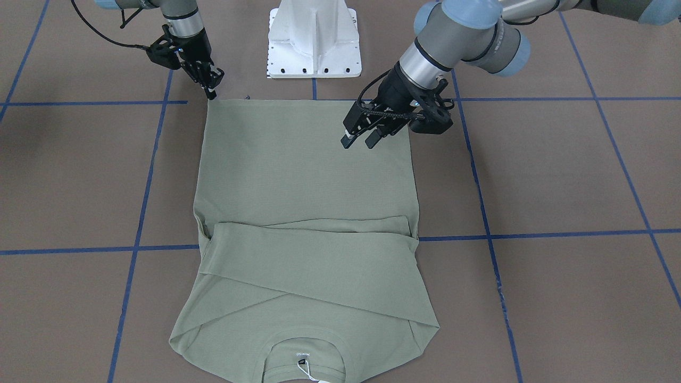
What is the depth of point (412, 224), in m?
0.849
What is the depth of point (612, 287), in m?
0.815
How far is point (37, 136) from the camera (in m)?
0.916
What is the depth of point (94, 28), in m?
1.052
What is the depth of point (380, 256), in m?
0.811
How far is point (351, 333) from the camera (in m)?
0.753
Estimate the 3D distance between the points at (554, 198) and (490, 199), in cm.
16.3
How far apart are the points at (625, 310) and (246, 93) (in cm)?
104.4
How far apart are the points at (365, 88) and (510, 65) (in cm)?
47.5
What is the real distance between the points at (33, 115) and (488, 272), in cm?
117.7
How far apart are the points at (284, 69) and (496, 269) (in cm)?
74.6
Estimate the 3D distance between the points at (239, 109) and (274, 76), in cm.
14.2
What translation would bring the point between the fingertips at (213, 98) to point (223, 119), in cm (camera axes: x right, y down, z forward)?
3.3, 6.1, -1.8
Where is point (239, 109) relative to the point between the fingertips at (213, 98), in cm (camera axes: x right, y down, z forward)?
7.2, 3.2, -0.5
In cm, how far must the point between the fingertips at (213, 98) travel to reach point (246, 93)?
8.7
